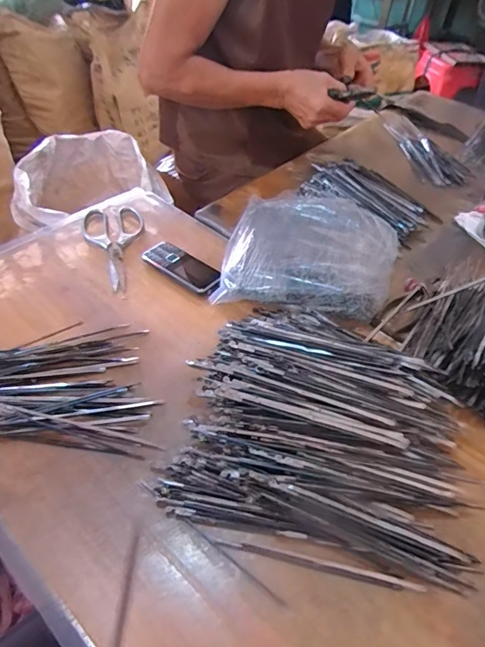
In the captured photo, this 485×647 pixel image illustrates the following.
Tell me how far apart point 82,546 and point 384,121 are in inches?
41.16

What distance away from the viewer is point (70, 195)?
3.542 feet

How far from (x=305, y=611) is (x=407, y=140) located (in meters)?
0.946

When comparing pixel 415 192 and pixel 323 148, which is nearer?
pixel 415 192

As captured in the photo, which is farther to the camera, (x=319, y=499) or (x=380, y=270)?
(x=380, y=270)

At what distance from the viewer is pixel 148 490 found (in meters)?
0.416

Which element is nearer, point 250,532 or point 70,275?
point 250,532

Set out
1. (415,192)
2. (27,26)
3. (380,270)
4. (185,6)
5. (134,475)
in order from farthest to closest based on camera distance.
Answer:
(27,26) → (415,192) → (185,6) → (380,270) → (134,475)

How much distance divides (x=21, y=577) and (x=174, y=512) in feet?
0.453

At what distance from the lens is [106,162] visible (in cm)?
105.8

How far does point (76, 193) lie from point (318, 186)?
0.628m

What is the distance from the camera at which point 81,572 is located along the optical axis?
371mm

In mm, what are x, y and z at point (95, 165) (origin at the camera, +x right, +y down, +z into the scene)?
(-357, -384, 1055)

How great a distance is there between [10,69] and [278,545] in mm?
2036

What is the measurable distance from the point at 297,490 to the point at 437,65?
2.348 m

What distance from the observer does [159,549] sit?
383mm

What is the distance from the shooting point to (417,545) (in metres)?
0.393

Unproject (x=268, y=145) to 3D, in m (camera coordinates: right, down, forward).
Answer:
(0.054, -0.375, 0.921)

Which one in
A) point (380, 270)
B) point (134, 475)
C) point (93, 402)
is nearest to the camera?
point (134, 475)

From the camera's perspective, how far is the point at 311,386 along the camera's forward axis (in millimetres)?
437

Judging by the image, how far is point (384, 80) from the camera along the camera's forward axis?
5.350 ft

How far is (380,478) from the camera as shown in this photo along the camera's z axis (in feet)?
1.361

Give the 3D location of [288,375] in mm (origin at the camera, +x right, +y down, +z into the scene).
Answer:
(47, 53, 438)
